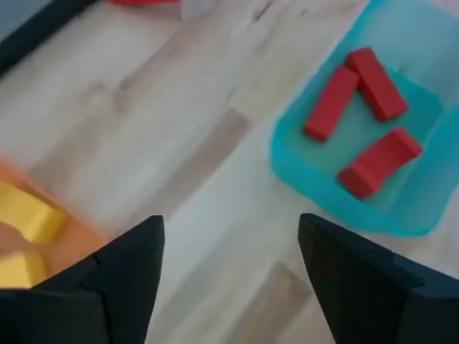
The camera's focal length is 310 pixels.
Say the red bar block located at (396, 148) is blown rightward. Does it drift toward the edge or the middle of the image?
the edge
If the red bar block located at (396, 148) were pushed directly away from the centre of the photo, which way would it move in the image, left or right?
right
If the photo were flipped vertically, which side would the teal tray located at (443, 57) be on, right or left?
right
